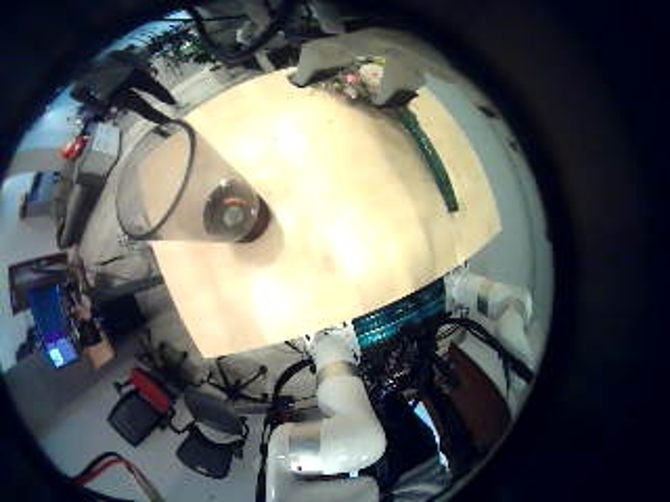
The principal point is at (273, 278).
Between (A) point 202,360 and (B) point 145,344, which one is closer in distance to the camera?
(A) point 202,360

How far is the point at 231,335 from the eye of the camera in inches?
15.87

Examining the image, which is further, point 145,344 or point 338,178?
point 145,344

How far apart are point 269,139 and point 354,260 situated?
1.131ft

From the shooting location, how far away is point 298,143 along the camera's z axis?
0.282m

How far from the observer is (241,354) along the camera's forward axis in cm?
128.0

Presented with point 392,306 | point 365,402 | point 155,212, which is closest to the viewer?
point 155,212

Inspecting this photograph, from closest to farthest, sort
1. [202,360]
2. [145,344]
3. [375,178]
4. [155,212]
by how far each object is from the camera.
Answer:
[155,212]
[375,178]
[202,360]
[145,344]

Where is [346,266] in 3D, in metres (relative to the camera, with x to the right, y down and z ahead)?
(0.158, -0.025, 0.318)

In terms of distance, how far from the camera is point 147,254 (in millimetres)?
1199

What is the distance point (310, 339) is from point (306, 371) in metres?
1.022

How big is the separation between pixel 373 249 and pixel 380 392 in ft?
1.896

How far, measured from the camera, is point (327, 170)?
0.285 meters

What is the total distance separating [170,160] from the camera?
0.105 metres

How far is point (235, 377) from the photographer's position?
4.432ft

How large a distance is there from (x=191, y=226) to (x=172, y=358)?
196.1 centimetres

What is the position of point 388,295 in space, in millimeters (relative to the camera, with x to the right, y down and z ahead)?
(266, 41, 309)

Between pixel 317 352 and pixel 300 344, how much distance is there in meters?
0.821

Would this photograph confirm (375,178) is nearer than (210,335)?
Yes

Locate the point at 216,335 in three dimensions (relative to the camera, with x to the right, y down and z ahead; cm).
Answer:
(-15.9, 16.3, 41.3)

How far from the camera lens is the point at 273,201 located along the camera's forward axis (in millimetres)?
320

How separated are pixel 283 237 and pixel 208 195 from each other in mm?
219

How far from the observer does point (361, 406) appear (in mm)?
170
